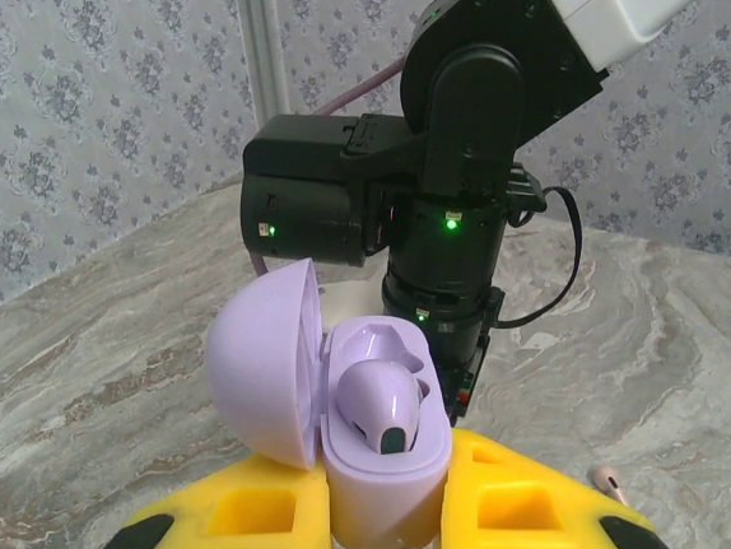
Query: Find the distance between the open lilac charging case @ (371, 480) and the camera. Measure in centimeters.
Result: roughly 6.9 cm
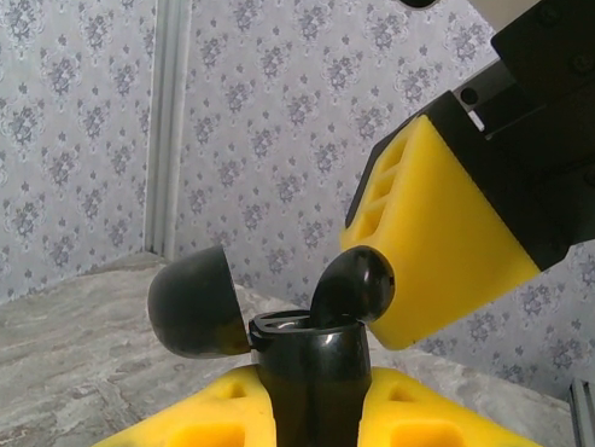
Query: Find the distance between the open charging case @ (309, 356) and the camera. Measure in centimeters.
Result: roughly 8.1 cm
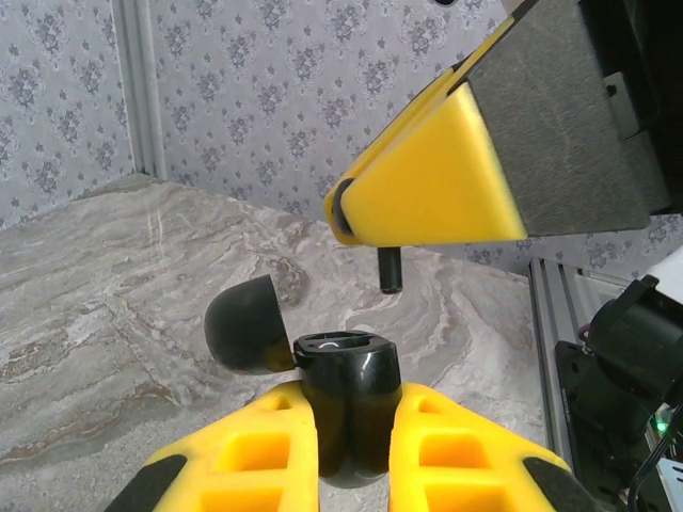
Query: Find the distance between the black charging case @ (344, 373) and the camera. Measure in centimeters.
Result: roughly 8.0 cm
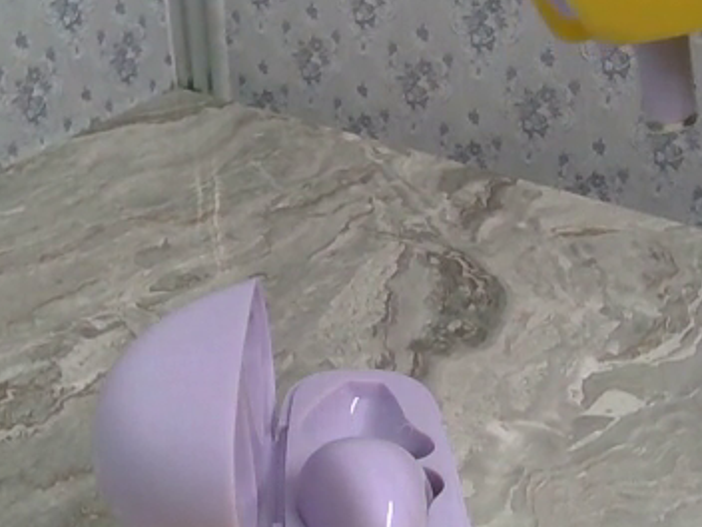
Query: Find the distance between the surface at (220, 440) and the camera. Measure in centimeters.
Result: roughly 7.1 cm
